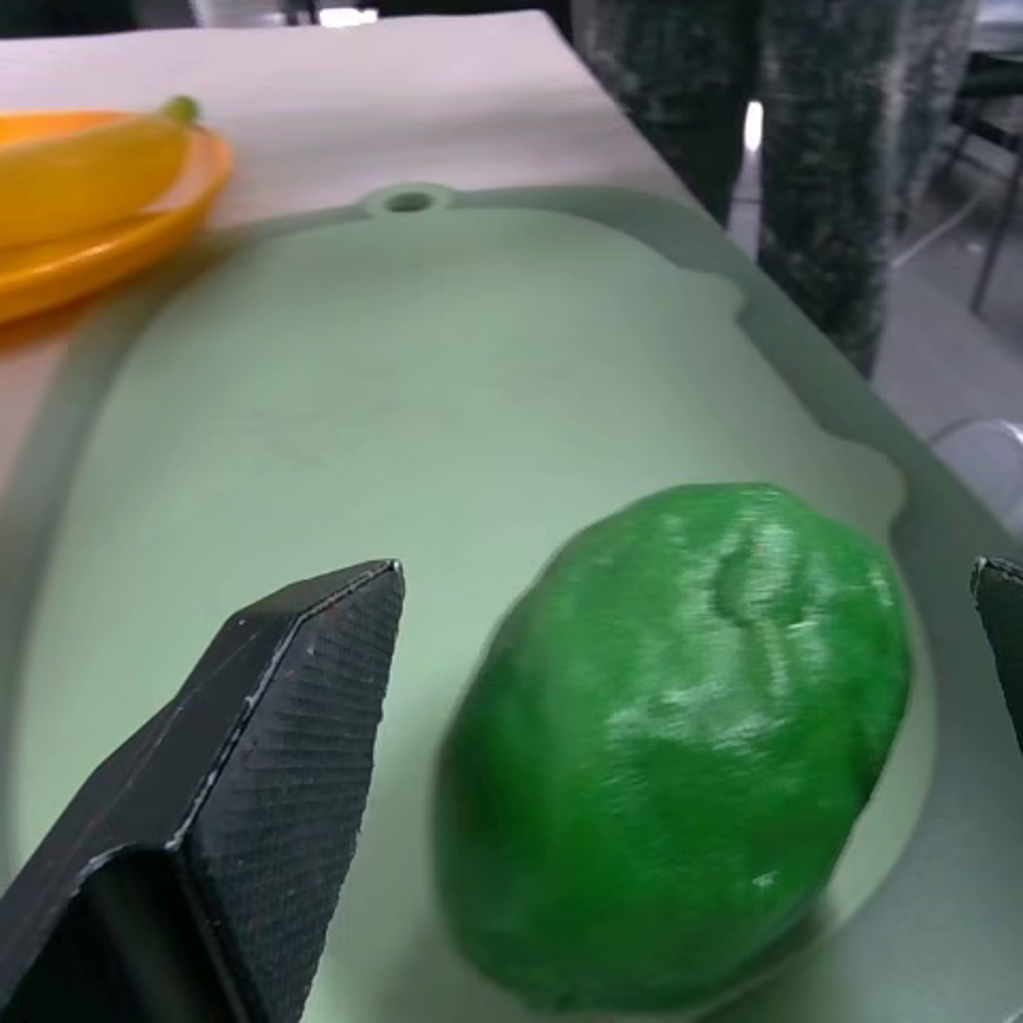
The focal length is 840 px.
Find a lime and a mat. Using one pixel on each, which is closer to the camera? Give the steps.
Lime: at (678, 734), depth ≈ 8.6 cm
Mat: at (423, 384), depth ≈ 22.4 cm
Depths: 8.6 < 22.4
Answer: lime
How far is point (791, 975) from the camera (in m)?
0.111
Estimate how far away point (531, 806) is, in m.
0.085
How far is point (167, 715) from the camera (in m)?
0.067
